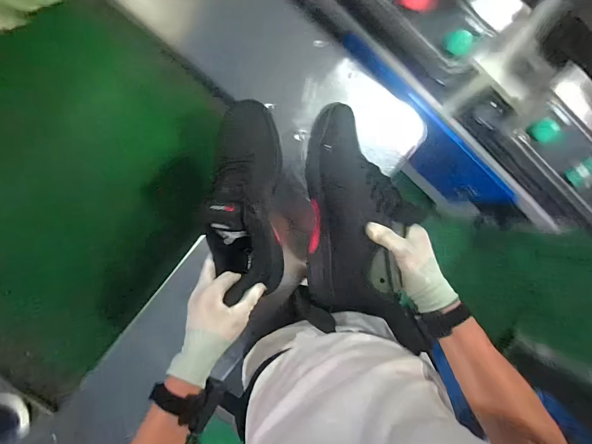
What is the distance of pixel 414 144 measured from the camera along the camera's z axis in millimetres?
763

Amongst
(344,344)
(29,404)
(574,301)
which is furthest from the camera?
(574,301)

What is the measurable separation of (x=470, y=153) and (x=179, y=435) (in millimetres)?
897

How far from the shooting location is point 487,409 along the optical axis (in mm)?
434

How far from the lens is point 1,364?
0.727 metres

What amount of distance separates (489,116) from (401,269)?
0.517 m

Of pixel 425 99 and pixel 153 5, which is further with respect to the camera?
pixel 425 99

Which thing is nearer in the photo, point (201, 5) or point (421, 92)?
point (201, 5)

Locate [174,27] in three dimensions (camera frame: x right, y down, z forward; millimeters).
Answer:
(-270, -434, 765)

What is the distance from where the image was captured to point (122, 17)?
0.685 meters

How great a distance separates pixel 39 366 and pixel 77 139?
498 millimetres

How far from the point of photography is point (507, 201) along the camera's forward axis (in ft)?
3.108

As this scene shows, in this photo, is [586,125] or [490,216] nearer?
[586,125]

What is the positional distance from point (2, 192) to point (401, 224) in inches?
32.01

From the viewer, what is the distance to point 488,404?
0.433m

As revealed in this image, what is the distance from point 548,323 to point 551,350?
12.6 centimetres

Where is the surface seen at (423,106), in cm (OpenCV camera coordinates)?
(32.0, -29.1, 86.4)

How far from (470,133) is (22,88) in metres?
1.002

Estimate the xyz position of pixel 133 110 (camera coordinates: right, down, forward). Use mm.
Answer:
(-356, -245, 753)

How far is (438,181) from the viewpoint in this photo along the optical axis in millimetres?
1193

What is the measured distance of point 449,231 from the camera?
132.8 cm

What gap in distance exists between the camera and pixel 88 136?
0.754 meters

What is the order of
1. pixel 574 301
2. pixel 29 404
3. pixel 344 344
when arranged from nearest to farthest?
pixel 344 344
pixel 29 404
pixel 574 301
